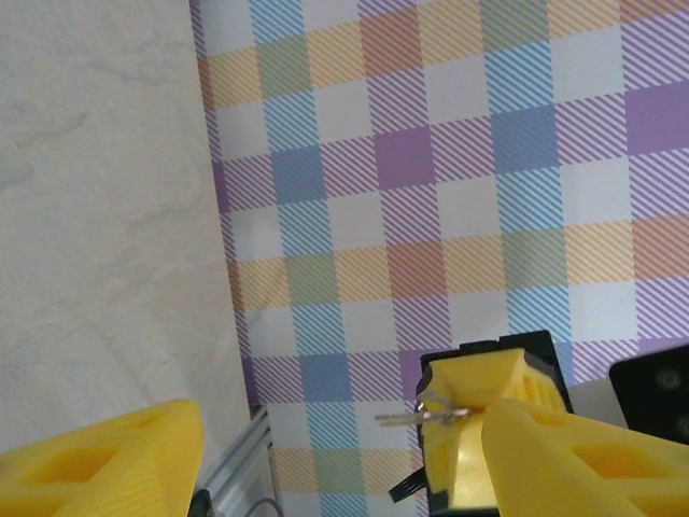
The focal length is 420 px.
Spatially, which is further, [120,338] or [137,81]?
[137,81]

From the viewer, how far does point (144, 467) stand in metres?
0.067

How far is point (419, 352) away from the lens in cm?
69.4

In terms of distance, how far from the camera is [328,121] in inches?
26.78

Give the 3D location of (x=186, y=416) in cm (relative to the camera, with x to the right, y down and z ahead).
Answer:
(-3.0, 3.1, 8.4)

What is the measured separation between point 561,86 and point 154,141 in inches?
22.27

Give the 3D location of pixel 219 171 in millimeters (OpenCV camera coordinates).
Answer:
(-207, -153, 733)

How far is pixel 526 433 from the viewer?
0.238 feet

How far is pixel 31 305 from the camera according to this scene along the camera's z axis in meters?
0.356

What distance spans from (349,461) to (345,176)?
1.631 ft

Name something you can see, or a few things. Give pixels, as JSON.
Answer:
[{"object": "thin silver key", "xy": [422, 414]}]

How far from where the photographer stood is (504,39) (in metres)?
0.608

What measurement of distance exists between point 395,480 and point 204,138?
65.5cm

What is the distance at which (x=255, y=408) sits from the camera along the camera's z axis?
0.758 metres

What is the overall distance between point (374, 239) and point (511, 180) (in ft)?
0.744

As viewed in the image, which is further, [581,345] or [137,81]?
[581,345]

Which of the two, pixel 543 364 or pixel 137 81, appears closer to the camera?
pixel 543 364

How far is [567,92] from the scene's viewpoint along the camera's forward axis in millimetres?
599
